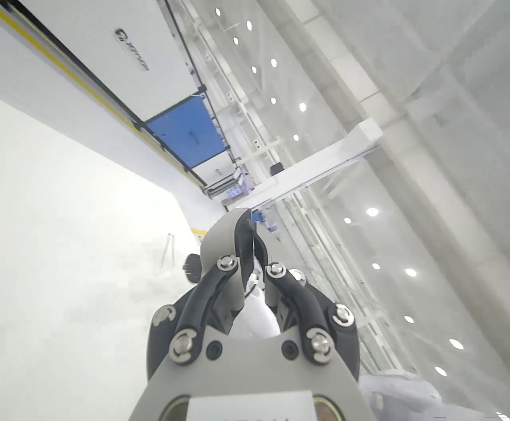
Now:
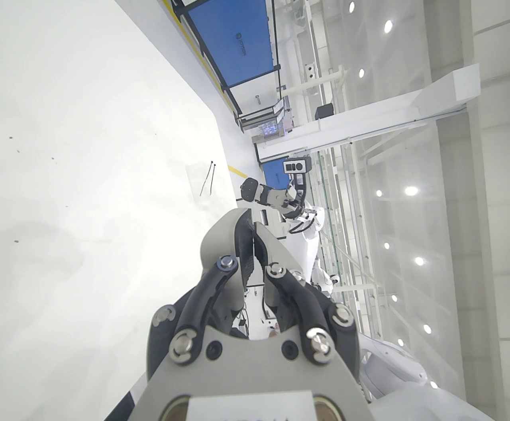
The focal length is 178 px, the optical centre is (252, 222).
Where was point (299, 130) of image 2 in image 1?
[260, 186]
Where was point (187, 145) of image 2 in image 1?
[145, 225]
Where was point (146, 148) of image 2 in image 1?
[99, 238]
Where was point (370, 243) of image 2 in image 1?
[360, 268]
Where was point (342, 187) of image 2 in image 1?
[314, 224]
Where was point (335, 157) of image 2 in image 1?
[299, 200]
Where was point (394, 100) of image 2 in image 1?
[325, 149]
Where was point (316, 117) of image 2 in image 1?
[271, 174]
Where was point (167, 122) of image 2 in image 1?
[121, 212]
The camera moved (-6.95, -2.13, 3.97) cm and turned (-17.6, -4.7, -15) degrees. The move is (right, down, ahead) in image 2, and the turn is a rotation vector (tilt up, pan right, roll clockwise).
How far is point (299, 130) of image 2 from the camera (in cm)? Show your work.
Same point in image 1: (260, 186)
Lens distortion: small
Corrected for the turn = (260, 186) rotated by (17.6, 4.7, 15) degrees = (295, 129)
Parallax in x = 295 - 299 = -4 px, too small to triangulate
Estimated depth ~ 370.9 cm
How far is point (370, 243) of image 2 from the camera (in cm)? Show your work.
Same point in image 1: (360, 268)
Lens distortion: small
Corrected for the turn = (360, 268) rotated by (17.6, 4.7, 15) degrees = (365, 242)
Parallax in x = 365 - 370 = -5 px, too small to triangulate
Estimated depth ~ 419.0 cm
